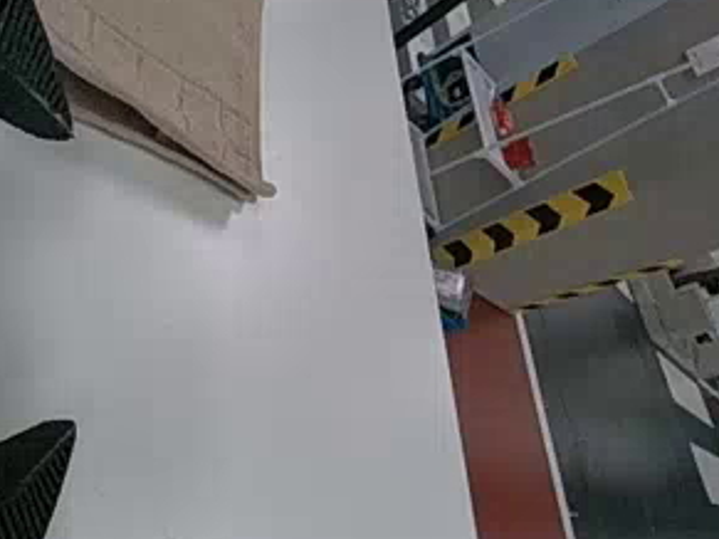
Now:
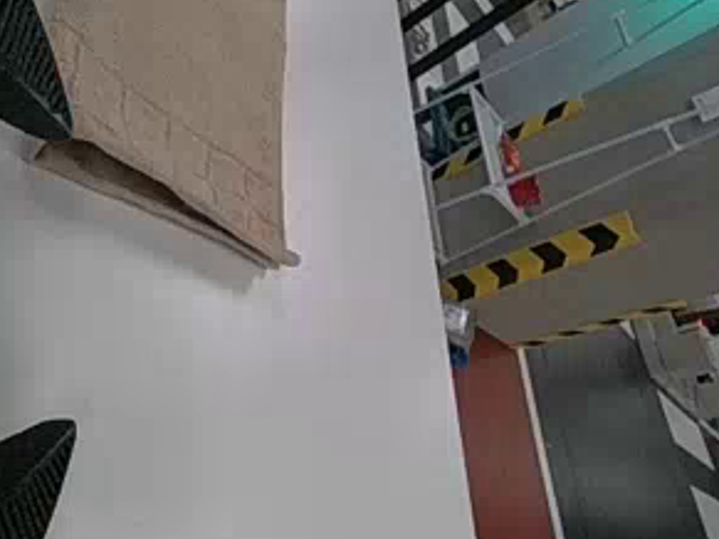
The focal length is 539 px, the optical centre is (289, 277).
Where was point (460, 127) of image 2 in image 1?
[453, 92]
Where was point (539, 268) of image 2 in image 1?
[535, 230]
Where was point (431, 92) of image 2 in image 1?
[422, 58]
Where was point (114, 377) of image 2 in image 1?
[92, 294]
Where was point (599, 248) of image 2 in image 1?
[593, 208]
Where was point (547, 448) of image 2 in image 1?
[547, 410]
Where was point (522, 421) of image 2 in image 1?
[522, 384]
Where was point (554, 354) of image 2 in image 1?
[552, 318]
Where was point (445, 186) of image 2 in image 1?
[439, 153]
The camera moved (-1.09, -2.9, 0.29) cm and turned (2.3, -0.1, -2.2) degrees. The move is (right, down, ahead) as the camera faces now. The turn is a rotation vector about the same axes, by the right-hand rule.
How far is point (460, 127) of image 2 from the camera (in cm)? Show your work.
Same point in image 1: (453, 92)
Lens distortion: small
With the camera's turn undone = (453, 92) rotated by (-2.3, 0.1, 2.2) degrees = (458, 122)
Parallax in y = 122 - 127 = -5 px, too small to triangulate
Depth by eye: about 271.1 cm
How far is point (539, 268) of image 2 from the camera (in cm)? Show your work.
Same point in image 1: (535, 230)
Lens distortion: small
With the camera's turn undone = (535, 230) rotated by (-2.3, 0.1, 2.2) degrees = (537, 261)
Parallax in y = 261 - 268 = -7 px, too small to triangulate
Depth by eye: about 215.1 cm
